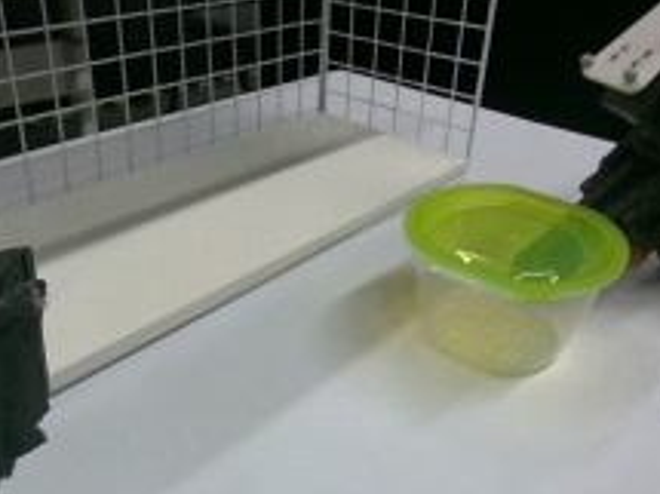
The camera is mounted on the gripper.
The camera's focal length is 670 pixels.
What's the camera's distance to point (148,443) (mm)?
I'd estimate 271 millimeters.
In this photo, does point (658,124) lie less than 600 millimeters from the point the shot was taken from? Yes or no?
yes
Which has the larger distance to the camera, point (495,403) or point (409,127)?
I think point (409,127).
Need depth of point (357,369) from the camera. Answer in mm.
I'd say 324 millimeters.
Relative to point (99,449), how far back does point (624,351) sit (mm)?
Something like 86 millimeters.
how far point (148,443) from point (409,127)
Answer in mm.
Straight line: 428 millimeters.
